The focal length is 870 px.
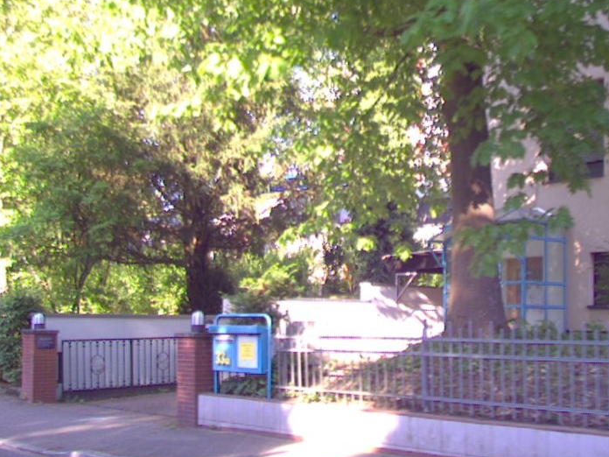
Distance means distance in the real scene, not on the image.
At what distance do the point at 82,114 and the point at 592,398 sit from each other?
1098 cm

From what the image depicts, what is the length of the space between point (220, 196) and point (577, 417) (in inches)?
468

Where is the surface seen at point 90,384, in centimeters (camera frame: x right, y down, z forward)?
(-381, 273, 1583)

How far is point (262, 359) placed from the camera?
34.4ft

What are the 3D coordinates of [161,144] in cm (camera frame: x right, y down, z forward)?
(-291, -165, 1847)

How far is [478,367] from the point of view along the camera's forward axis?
964 cm

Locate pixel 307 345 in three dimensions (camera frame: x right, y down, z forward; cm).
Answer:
(5, 154, 1175)

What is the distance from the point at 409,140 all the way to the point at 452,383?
595 centimetres

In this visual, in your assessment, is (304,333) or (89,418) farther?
(89,418)

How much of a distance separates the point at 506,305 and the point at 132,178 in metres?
8.98

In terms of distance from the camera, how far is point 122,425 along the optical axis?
1175 centimetres

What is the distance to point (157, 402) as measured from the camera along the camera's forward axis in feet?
48.1

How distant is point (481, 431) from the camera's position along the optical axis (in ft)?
26.0

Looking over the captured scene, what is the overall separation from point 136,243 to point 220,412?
8745 millimetres

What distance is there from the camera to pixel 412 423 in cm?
858

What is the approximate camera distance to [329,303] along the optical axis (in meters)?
19.8

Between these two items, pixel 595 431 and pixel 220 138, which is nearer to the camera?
pixel 595 431

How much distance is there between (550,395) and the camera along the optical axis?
845 cm

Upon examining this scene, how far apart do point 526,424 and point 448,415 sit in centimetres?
88

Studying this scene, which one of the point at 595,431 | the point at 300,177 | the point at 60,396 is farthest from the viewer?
the point at 300,177

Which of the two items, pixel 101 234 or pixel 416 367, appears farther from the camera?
pixel 101 234

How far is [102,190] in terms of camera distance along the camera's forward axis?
17.0 meters

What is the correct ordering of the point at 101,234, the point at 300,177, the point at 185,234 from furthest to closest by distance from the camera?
1. the point at 300,177
2. the point at 185,234
3. the point at 101,234
